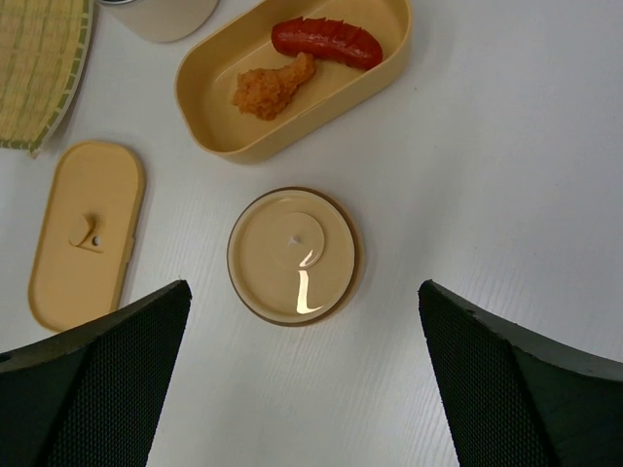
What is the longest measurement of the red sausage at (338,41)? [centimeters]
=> 9 cm
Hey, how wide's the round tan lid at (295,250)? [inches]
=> 4 in
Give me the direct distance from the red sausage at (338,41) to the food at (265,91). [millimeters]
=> 67 mm
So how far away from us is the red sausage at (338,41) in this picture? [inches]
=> 11 in
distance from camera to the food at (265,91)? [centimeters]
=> 29 cm
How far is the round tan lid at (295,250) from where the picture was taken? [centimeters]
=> 30 cm
